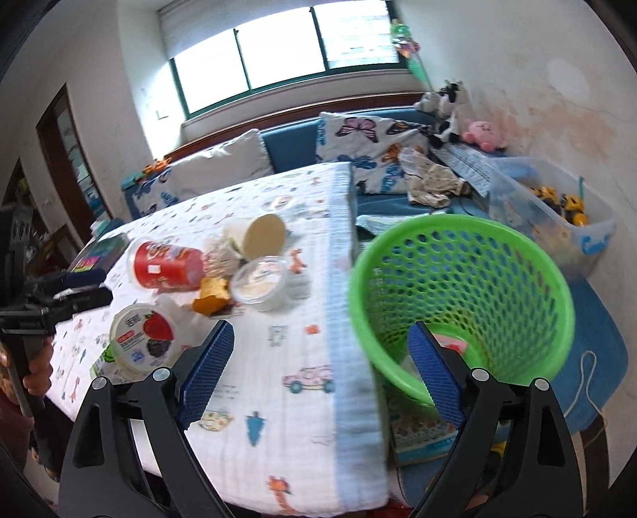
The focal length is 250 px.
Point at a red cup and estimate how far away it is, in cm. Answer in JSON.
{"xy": [158, 265], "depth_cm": 29.5}
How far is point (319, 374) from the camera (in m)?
0.197
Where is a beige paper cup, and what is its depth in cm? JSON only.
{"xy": [259, 236], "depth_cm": 31.6}
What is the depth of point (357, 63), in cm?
158.9
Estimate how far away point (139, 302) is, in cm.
33.5
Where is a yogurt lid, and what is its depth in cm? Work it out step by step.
Pixel: (262, 277)
Edge pixels: (232, 293), (286, 266)
Span in the image = sqrt((286 - 232)^2 + (293 - 266)^2) = 60 px
Actual span ≈ 6.7 cm
Distance = focal length * actual span / span in the image = 250 * 6.7 / 60 = 27.9 cm
